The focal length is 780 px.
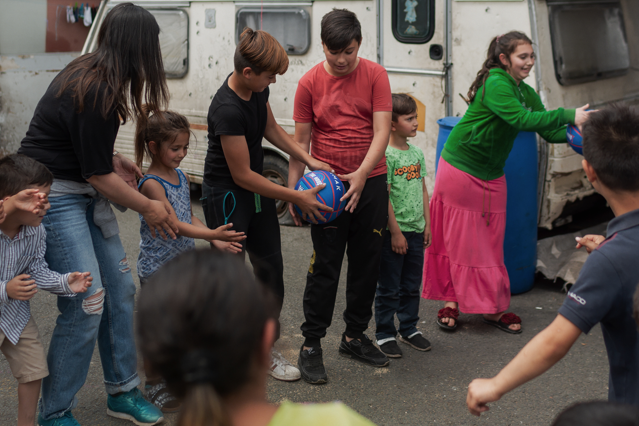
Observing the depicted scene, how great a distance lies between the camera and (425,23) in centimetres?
638

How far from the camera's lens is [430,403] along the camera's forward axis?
13.4 ft

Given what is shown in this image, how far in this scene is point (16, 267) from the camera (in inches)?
128

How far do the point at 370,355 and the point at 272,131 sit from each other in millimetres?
1407

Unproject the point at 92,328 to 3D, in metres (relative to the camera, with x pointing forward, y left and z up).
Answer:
(3.50, 1.00, -0.51)

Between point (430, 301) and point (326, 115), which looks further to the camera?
point (430, 301)

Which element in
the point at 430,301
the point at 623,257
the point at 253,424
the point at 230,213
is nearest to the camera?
the point at 253,424

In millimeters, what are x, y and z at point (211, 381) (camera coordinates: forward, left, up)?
(1337, 182, -284)

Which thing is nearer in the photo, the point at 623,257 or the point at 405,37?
the point at 623,257

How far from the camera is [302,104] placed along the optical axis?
4319 millimetres

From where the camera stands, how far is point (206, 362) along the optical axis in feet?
4.34

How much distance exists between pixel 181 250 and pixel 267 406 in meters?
2.63

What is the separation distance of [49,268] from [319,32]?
4459 mm

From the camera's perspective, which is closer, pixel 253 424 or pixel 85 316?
pixel 253 424

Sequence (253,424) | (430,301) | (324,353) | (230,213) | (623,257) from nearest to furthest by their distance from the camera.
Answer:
1. (253,424)
2. (623,257)
3. (230,213)
4. (324,353)
5. (430,301)

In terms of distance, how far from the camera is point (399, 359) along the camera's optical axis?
15.1ft

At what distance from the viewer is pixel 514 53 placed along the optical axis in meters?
4.52

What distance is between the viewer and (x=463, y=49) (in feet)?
20.3

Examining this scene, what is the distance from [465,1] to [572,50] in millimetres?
935

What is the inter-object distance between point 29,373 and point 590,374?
294 cm

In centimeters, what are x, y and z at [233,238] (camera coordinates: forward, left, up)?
(386, 42, -12)

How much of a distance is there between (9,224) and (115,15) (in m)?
0.98

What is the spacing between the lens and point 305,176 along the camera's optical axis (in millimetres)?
4072
